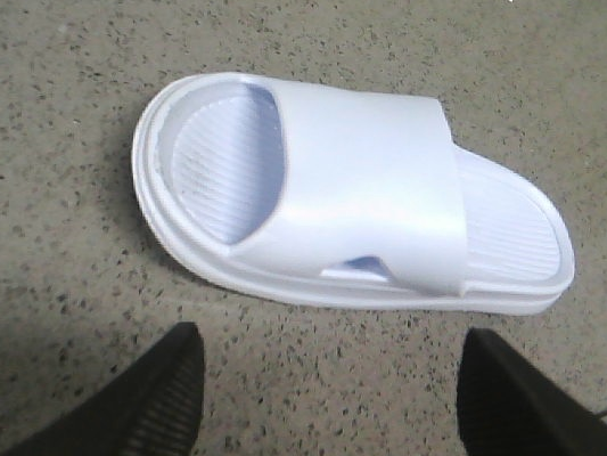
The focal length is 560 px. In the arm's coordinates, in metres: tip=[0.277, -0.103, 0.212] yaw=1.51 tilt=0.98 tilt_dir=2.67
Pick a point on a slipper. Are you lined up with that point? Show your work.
Slipper: at (295, 193)
Going straight down, the gripper lands at: (174, 424)
Offset right in the picture ≈ 0.018 m
Offset up in the picture ≈ 0.074 m
Picture right, in the arm's axes = (cos(yaw), sin(yaw)) = (cos(1.51), sin(1.51)) = (0.061, 0.998)
Picture up, in the arm's axes = (-sin(yaw), cos(yaw)) = (-0.998, 0.061)
Move = offset right × picture right + offset up × picture up = 0.018 × (0.061, 0.998) + 0.074 × (-0.998, 0.061) = (-0.073, 0.022) m
Goal = tip + move = (0.277, -0.103) + (-0.073, 0.022) = (0.204, -0.081) m
Distance to move = √((-0.073)² + 0.022²) = 0.076 m
Lined up (within 0.02 m)? 0.076 ≥ 0.02, so no
